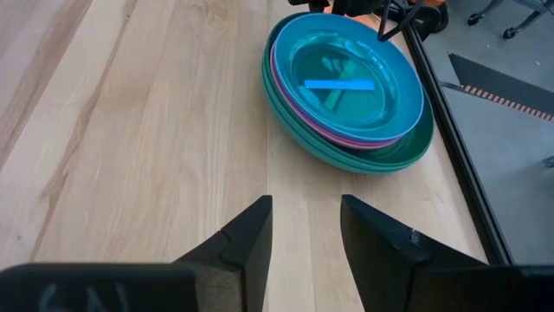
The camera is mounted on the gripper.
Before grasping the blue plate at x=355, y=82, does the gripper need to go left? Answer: No.
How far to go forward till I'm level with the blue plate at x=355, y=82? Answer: 0.277 metres.
